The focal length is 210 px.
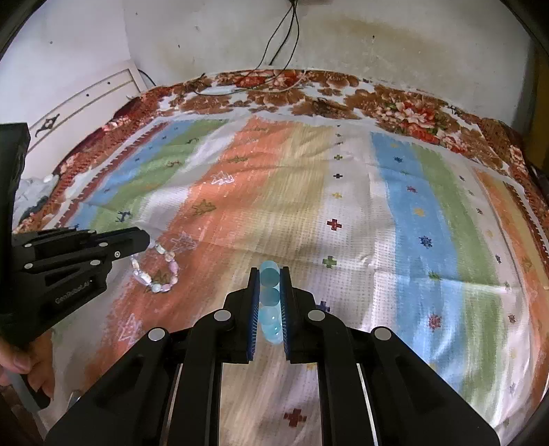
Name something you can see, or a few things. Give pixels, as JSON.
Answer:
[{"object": "pastel bracelet", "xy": [156, 272]}]

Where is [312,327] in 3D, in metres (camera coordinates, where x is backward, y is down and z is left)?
(-0.072, 0.039, -0.014)

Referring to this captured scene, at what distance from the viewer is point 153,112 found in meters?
0.663

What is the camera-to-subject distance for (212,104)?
0.644 meters

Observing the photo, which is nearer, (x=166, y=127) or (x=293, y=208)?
(x=293, y=208)

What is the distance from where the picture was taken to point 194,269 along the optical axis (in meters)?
0.236

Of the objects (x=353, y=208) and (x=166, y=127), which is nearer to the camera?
(x=353, y=208)

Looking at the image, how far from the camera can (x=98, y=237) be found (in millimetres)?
121

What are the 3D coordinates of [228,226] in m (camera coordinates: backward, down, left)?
(-0.279, 0.005, 0.061)

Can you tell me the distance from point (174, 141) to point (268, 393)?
549mm

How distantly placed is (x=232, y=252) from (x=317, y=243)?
10.2cm

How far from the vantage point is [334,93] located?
0.618 meters

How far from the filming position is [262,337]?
0.601 ft

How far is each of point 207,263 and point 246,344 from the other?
189 mm

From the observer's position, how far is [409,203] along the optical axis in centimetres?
29.3

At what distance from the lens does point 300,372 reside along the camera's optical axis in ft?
0.517

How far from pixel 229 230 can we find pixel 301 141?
0.266 m

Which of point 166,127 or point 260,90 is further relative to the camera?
point 260,90
